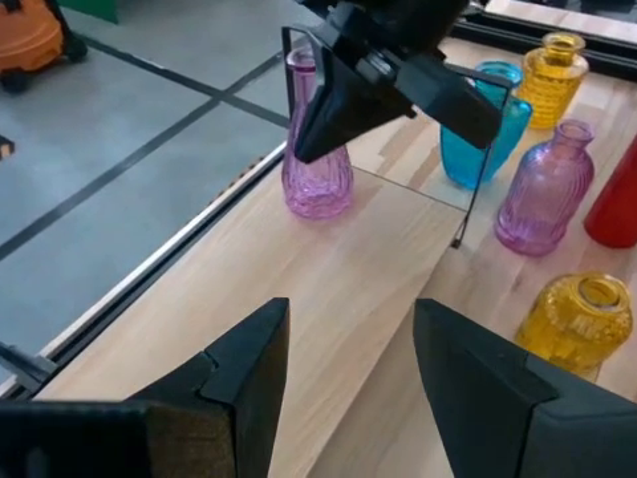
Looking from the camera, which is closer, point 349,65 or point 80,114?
point 349,65

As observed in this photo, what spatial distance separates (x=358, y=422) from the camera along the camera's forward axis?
1.082 ft

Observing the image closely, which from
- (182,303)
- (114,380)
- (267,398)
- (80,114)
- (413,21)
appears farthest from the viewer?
(80,114)

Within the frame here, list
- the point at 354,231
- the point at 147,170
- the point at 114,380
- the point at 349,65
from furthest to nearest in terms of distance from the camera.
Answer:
1. the point at 147,170
2. the point at 354,231
3. the point at 114,380
4. the point at 349,65

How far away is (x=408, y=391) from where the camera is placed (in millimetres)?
344

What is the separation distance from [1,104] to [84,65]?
486 millimetres

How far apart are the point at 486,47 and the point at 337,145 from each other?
1.755ft

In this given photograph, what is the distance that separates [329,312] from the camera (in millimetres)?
344

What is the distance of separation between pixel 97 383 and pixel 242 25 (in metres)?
2.836

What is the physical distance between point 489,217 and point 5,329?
1547mm

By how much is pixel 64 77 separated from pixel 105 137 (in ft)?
2.348

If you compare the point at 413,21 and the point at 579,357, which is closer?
the point at 413,21

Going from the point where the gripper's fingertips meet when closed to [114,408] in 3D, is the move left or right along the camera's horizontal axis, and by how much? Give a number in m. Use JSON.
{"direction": "left", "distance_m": 0.026}

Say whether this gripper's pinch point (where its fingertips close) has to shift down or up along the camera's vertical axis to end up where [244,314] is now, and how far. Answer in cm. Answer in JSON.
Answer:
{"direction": "down", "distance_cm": 4.1}

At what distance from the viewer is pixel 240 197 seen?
0.471m

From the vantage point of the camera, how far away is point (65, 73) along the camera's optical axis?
2439 millimetres

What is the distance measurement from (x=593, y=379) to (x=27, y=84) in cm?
291.9

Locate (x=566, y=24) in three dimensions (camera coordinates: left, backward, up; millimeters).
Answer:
(-410, -707, 355)

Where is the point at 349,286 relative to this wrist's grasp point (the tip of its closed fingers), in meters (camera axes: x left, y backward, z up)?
(-0.016, -0.250, -0.019)

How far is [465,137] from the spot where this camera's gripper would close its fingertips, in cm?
13.7

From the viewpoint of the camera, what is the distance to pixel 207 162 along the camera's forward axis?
6.130 ft

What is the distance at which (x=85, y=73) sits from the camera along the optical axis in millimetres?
2428

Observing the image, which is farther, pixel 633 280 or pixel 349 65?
pixel 633 280

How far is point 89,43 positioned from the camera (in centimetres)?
266.5

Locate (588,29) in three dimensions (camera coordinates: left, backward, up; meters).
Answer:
(-0.438, -0.692, 0.339)

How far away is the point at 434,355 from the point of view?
0.295ft

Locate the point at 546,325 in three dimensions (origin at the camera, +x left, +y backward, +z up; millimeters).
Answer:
(-164, -308, -63)
